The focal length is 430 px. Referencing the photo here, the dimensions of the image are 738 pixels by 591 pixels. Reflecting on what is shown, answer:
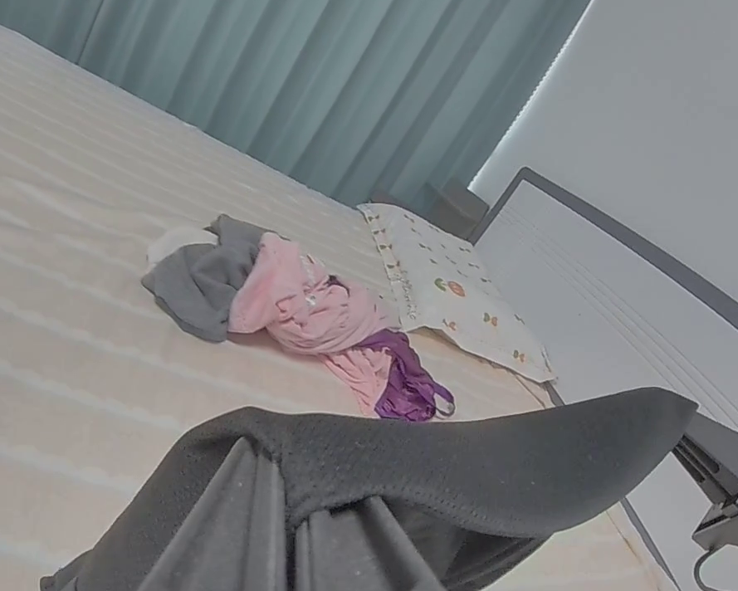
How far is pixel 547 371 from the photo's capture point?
1087 millimetres

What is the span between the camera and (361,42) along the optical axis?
1.455 meters

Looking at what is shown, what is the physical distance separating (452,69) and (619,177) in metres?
0.811

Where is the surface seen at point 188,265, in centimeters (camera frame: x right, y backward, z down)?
(-23.9, -54.2, -3.6)

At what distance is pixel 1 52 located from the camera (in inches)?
29.82

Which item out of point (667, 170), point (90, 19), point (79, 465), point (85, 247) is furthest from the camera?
point (90, 19)

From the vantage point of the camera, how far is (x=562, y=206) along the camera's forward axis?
1305 mm

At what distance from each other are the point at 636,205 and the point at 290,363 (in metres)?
1.033

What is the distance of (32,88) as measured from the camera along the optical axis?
0.726m

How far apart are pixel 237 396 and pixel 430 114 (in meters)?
1.532

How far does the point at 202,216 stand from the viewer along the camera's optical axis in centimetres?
77.4

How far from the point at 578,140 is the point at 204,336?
1.389m

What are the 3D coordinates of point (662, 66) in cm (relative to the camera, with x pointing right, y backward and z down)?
(95.2, -111.7, -66.0)

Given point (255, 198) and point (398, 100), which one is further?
point (398, 100)

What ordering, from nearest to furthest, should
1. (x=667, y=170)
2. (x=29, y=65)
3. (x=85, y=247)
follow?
(x=85, y=247), (x=29, y=65), (x=667, y=170)

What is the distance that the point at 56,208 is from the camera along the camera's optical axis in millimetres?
508

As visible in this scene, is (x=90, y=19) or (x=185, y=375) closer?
(x=185, y=375)

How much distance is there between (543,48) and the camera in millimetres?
1605

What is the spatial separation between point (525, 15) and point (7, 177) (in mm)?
1858

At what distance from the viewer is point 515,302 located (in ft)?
4.297

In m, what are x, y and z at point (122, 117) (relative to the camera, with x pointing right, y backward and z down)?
(-0.629, -0.923, -0.448)

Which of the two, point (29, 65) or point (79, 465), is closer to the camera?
point (79, 465)

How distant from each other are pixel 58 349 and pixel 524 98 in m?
1.900
